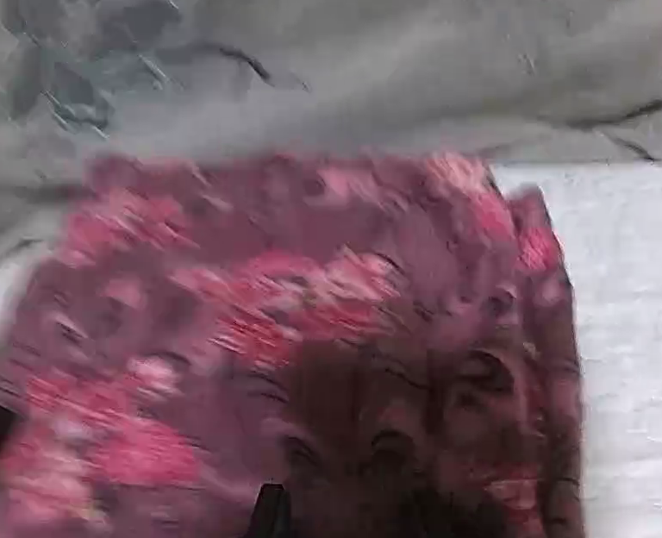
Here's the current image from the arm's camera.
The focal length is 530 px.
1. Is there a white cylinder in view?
nope
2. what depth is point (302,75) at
246 mm
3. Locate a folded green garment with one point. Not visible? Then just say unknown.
unknown
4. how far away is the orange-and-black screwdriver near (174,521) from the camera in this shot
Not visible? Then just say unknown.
unknown
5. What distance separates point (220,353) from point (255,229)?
57 mm
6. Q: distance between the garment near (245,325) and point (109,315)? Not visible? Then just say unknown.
52 mm
